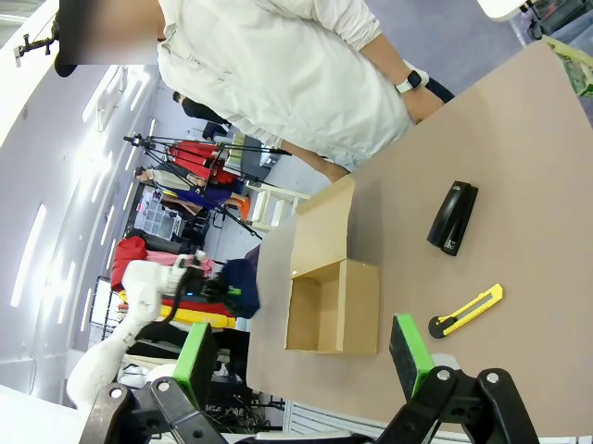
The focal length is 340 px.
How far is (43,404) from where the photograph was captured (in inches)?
47.03

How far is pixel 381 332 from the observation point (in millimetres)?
625

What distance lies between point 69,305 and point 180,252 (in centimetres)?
399.8

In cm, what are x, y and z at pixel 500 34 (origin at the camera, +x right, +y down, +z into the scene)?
(102.8, -98.4, 127.4)

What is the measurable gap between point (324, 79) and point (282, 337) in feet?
2.417

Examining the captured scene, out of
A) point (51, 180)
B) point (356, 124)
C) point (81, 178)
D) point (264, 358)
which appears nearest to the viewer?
point (356, 124)

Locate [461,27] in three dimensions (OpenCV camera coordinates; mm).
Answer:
(959, -1179, 1547)

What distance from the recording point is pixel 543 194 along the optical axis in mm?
381

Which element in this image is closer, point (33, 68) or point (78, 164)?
point (33, 68)

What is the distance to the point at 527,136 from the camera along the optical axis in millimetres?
417

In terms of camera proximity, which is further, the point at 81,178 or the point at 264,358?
the point at 81,178

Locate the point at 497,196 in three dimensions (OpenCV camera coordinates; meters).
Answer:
(0.308, -0.050, 0.456)

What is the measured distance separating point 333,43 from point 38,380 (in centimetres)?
499.3

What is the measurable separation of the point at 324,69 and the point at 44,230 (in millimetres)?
3919

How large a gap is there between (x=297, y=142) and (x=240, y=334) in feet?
5.536

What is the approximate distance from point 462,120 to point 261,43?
0.413m

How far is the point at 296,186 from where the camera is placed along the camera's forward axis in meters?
3.365

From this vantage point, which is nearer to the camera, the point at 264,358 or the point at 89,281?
the point at 264,358

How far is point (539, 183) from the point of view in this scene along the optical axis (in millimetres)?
389

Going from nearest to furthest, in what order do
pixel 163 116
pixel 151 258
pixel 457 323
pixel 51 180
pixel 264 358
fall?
pixel 457 323 < pixel 264 358 < pixel 151 258 < pixel 51 180 < pixel 163 116

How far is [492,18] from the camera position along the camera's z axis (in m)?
0.500

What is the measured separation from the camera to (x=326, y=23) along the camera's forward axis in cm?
58.1

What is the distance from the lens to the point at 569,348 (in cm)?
29.4
